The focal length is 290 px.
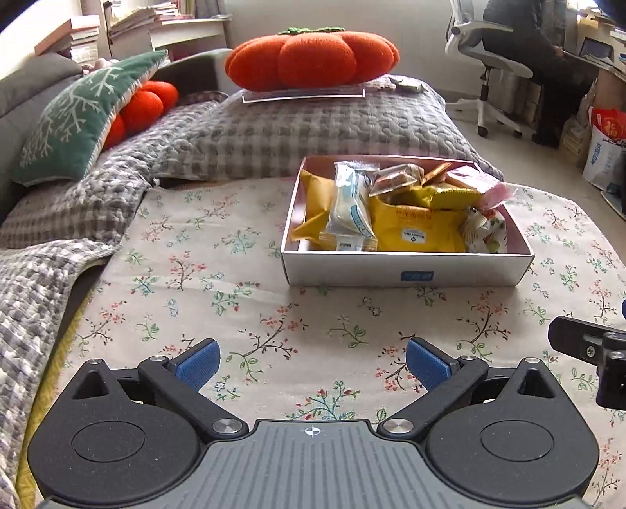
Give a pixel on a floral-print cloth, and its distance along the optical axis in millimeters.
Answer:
(243, 274), 299 millimeters

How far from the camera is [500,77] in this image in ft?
4.781

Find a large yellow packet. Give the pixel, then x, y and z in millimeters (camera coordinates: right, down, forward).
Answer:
(414, 231), at (93, -37, 260)

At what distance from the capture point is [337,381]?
0.217 m

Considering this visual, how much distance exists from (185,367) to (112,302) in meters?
0.259

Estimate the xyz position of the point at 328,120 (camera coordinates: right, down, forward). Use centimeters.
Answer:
(2.2, -23.4, 41.1)

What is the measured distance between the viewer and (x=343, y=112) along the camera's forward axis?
424 mm

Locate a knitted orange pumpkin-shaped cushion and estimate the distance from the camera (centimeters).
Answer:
(313,58), 39.3 centimeters

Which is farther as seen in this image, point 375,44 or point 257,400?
point 375,44

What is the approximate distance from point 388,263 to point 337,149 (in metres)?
0.232

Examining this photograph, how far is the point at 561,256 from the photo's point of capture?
28.0cm

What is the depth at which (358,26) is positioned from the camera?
1.503 m

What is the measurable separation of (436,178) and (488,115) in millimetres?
1725

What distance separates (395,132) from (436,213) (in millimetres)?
202

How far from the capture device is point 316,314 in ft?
0.859

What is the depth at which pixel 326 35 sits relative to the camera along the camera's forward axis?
0.403 metres

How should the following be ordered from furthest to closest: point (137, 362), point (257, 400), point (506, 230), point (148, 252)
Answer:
point (148, 252) > point (506, 230) > point (137, 362) > point (257, 400)

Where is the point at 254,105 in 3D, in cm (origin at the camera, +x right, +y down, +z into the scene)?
(-11.7, -32.2, 49.6)

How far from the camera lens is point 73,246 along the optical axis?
0.286 m

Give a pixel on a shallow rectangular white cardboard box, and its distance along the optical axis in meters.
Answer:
(407, 268), 0.250 meters
